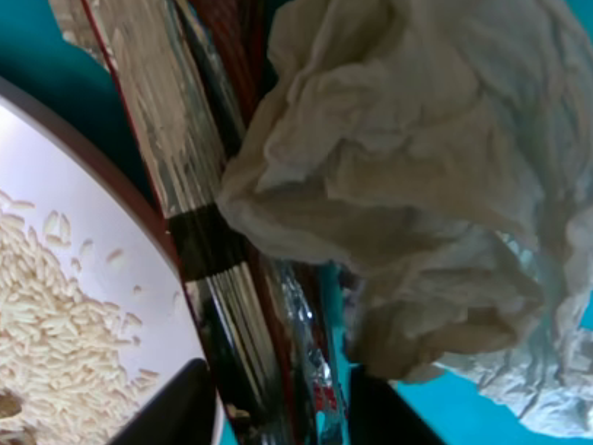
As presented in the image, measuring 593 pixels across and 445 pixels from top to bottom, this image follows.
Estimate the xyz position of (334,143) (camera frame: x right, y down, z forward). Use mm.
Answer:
(5, -11, 64)

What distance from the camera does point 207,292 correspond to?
0.07 m

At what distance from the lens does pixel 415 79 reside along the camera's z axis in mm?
63

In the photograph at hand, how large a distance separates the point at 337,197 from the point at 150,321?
0.295ft

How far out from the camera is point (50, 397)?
5.78 inches

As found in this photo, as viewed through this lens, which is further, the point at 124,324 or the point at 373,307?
the point at 124,324

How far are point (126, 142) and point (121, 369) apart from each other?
7.3cm

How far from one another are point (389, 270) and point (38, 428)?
14.7cm

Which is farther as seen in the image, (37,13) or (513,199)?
(37,13)

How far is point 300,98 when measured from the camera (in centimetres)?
6.4

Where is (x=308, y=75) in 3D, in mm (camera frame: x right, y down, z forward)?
(2, -20, 64)

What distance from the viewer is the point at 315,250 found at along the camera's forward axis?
0.221ft

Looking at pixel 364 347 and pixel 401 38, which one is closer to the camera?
pixel 401 38

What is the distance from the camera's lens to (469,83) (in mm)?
64

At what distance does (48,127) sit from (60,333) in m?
0.07

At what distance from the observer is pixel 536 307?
0.07 metres

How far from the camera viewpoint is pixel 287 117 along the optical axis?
6.4 cm

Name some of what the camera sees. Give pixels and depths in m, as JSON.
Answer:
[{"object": "red wrapper", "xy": [197, 171], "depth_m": 0.066}, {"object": "white plate", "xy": [34, 149], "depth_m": 0.108}, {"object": "crumpled white wrapper", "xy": [427, 142], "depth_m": 0.065}]
